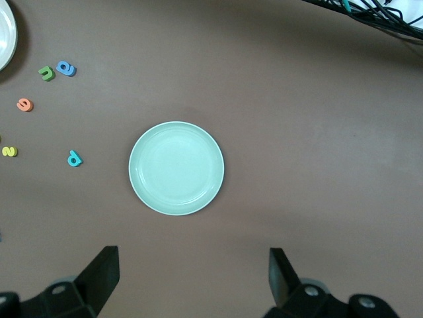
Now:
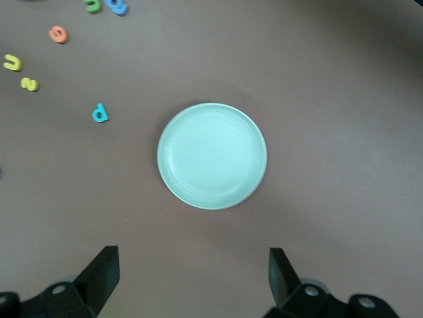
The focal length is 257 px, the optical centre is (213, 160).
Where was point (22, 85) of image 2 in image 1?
[4, 154]
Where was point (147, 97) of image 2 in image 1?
[109, 134]
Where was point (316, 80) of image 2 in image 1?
[244, 80]
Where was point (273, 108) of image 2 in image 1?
[216, 113]
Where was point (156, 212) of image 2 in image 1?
[144, 232]
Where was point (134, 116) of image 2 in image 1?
[103, 153]
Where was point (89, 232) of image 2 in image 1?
hidden
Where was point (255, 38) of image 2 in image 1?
[184, 62]
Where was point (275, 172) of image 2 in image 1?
[236, 166]
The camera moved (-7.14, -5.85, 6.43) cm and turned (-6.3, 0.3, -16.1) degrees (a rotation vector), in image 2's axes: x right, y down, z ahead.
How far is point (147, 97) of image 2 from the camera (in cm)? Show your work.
Same point in image 1: (109, 134)
Lens distortion: small
Corrected for the turn = (109, 134) rotated by (6.3, -0.3, 16.1) degrees = (121, 76)
Disparity in x = 121 - 147 = -26 px
Pixels from centre = 121 - 213 = -92 px
Depth = (focal length * move right - pixels from centre * move ahead) / disparity = (257 * (-7.14) - (-92) * 6.43) / (-26) = (-1834.98 - (-591.56)) / (-26) = -1243.42 / (-26) = 47.8 cm
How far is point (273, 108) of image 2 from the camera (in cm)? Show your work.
Same point in image 1: (216, 113)
Lens distortion: small
Corrected for the turn = (216, 113) rotated by (6.3, -0.3, 16.1) degrees = (232, 86)
Disparity in x = 232 - 273 = -41 px
Pixels from centre = 232 - 213 = 19 px
Depth = (focal length * move right - pixels from centre * move ahead) / disparity = (257 * (-7.14) - 19 * 6.43) / (-41) = (-1834.98 - 122.17) / (-41) = -1957.15 / (-41) = 47.7 cm
